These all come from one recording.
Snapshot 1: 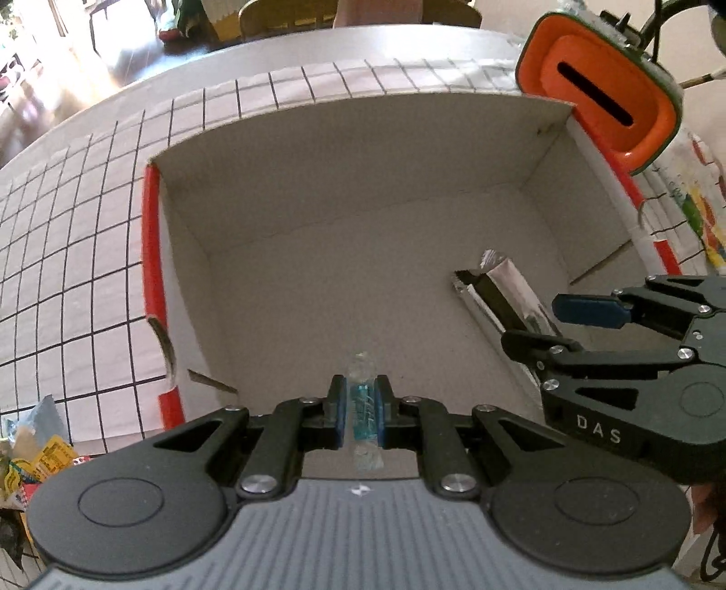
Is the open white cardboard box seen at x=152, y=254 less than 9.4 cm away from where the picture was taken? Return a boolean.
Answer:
false
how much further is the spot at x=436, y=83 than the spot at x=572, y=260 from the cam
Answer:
9.1 cm
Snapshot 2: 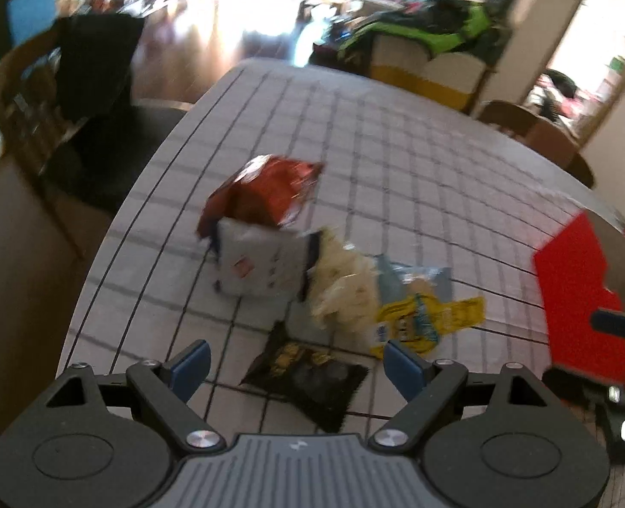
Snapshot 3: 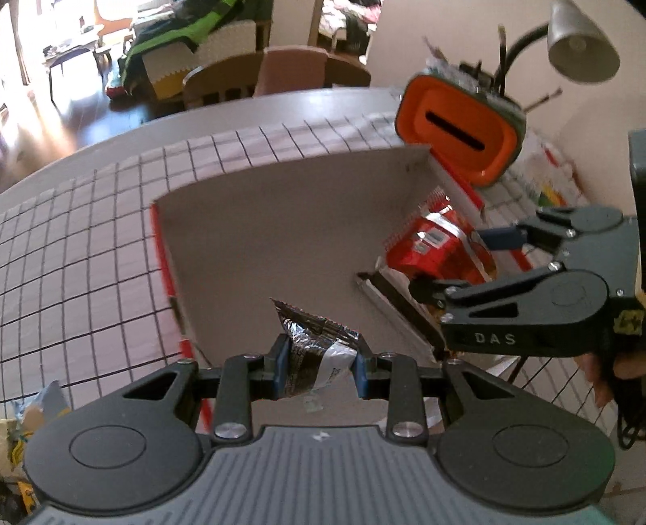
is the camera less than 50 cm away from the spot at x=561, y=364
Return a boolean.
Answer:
true
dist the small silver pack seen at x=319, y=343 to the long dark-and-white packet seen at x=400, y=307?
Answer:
16.5 cm
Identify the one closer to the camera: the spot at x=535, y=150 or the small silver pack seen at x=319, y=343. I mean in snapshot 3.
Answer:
the small silver pack seen at x=319, y=343
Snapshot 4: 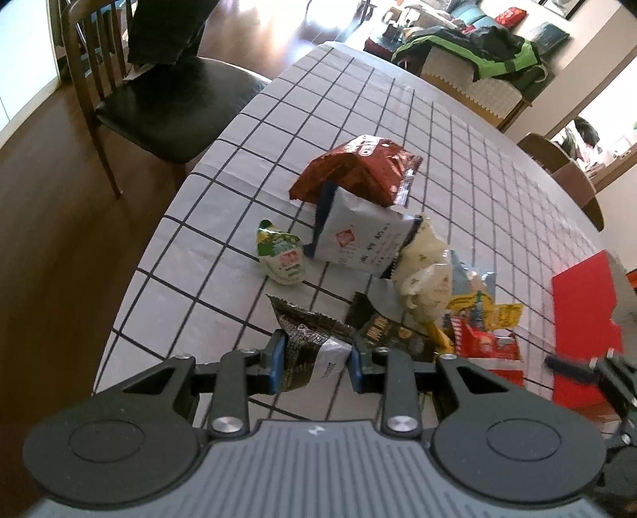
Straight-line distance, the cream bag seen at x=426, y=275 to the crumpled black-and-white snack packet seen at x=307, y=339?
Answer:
11.2 cm
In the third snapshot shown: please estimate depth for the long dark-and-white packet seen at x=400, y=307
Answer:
27.7 cm
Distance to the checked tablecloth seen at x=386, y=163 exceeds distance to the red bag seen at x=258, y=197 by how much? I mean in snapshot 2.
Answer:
16.4 cm
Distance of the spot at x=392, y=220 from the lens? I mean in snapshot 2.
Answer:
33.2 cm
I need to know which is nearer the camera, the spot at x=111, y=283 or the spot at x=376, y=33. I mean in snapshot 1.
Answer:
the spot at x=111, y=283
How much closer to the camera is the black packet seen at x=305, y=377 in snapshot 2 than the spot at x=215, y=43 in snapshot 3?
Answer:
106.9 cm
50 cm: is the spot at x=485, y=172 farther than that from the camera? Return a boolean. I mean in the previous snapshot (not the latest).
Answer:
false
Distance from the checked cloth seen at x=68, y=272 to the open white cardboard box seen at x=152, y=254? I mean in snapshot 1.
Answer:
20.0 cm
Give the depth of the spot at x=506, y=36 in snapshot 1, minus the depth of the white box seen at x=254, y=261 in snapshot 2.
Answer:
18.4 cm
